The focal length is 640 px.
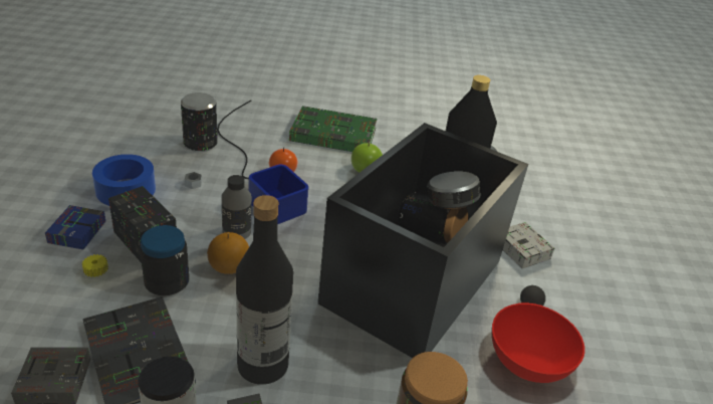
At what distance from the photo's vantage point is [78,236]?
1107mm

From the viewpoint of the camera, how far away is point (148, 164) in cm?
125.9

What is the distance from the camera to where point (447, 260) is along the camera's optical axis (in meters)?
0.87

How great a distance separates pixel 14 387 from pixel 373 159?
30.38 inches

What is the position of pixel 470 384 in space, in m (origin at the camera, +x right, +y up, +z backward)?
(0.171, -0.274, -0.969)

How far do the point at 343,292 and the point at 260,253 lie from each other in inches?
9.64

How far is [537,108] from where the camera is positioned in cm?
172.6

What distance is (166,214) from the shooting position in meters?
1.09

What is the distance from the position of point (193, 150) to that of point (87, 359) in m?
0.58

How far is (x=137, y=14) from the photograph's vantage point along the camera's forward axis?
197.4 cm

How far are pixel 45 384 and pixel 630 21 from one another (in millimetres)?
2269

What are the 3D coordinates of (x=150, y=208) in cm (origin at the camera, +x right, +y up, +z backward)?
(-35.5, -1.1, -110.3)

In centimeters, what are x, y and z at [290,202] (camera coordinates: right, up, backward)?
(-12.5, -0.1, -121.5)

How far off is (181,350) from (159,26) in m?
1.26

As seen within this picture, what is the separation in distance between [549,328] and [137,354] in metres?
0.64

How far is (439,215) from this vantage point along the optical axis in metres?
1.06

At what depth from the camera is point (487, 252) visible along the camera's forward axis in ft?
3.52

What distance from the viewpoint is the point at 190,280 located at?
108.4cm
